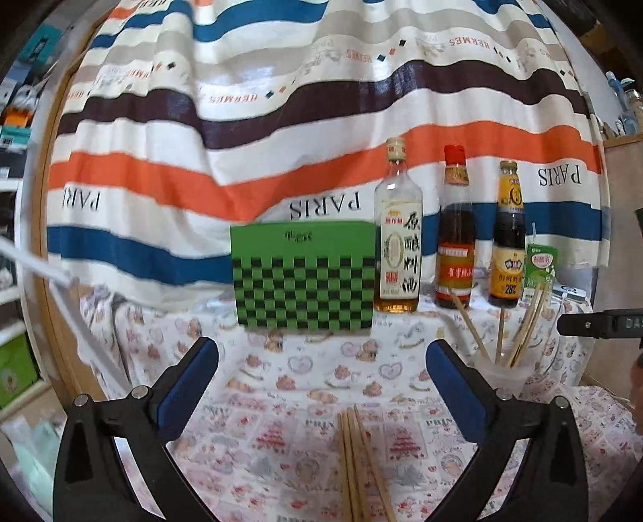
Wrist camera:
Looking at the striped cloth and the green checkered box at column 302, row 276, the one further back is the striped cloth.
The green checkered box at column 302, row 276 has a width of 0.170 meters.
